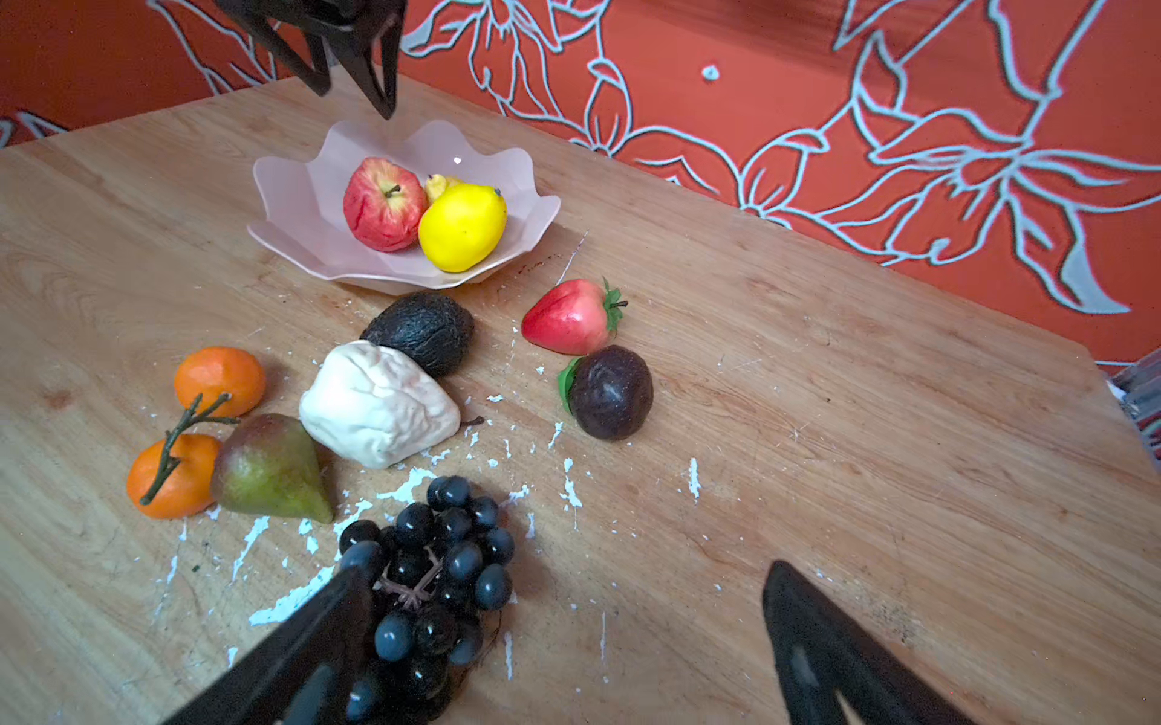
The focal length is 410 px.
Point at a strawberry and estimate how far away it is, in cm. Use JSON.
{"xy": [568, 316], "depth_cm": 32.2}
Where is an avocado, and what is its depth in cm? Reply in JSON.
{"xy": [421, 331], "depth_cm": 27.7}
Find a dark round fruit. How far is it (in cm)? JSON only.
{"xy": [611, 393], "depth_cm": 26.4}
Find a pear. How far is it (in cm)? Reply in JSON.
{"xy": [271, 466], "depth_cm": 21.0}
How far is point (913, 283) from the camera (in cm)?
51.9
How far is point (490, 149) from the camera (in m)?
0.584
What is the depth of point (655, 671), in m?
0.216
